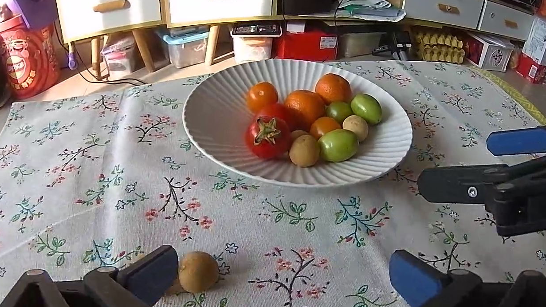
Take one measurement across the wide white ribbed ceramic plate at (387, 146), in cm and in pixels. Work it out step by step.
Actual size ≈ 20.1 cm
Edges: (183, 112), (412, 135)
Size in the image = √((412 - 183)² + (135 - 112)²) = 230 px
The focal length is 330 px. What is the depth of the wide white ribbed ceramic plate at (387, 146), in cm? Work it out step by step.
Distance from the camera = focal length · actual size / size in the image = 330 · 20.1 / 230 = 28.8 cm
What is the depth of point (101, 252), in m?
0.215
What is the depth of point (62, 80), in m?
1.064
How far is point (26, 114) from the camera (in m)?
0.340
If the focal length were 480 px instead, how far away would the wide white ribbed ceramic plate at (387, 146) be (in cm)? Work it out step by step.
Distance from the camera = focal length · actual size / size in the image = 480 · 20.1 / 230 = 41.9 cm
